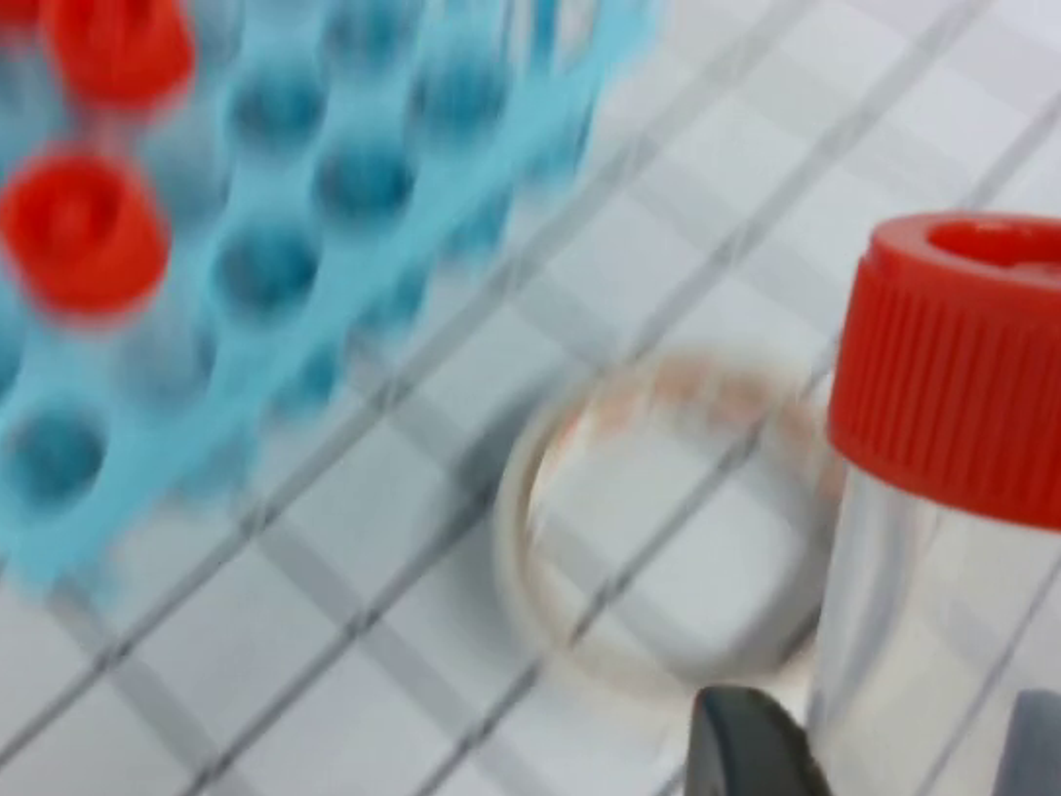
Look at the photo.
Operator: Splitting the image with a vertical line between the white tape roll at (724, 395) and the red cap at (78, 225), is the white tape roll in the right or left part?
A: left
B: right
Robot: B
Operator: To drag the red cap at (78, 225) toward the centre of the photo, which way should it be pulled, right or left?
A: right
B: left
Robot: A
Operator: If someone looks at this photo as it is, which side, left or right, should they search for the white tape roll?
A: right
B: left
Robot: A
